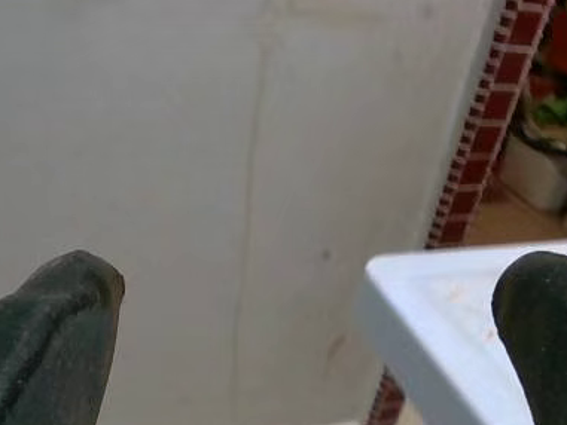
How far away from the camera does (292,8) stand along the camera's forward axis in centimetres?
72.0

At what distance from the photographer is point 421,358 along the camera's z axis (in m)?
0.341

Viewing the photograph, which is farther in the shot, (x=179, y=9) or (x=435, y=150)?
(x=435, y=150)

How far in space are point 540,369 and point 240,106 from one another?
69.1 centimetres

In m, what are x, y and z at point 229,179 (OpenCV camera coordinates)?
(-0.072, -0.045, 0.794)

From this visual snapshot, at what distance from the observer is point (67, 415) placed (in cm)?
7.5

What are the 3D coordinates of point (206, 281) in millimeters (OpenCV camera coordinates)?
(-111, 97, 846)

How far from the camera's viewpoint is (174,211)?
787 millimetres

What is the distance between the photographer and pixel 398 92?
0.822m

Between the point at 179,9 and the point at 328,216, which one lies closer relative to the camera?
the point at 179,9

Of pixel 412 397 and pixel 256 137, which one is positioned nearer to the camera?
pixel 412 397

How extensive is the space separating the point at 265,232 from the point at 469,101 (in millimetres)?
332

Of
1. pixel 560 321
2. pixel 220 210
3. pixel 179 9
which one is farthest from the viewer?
pixel 220 210

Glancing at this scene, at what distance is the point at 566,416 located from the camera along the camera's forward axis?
3.24 inches

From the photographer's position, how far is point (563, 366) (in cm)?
8.4

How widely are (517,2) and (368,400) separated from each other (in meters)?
0.692

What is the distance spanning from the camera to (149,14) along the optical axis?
66.0 centimetres

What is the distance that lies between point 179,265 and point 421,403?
53.3 cm

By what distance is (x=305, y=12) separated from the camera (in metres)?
0.730

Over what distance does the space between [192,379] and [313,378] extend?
212 mm

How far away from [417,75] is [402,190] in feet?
0.546

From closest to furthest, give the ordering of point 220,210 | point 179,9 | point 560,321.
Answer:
point 560,321
point 179,9
point 220,210

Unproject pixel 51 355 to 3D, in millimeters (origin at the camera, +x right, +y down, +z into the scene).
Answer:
(-27, 17, 69)
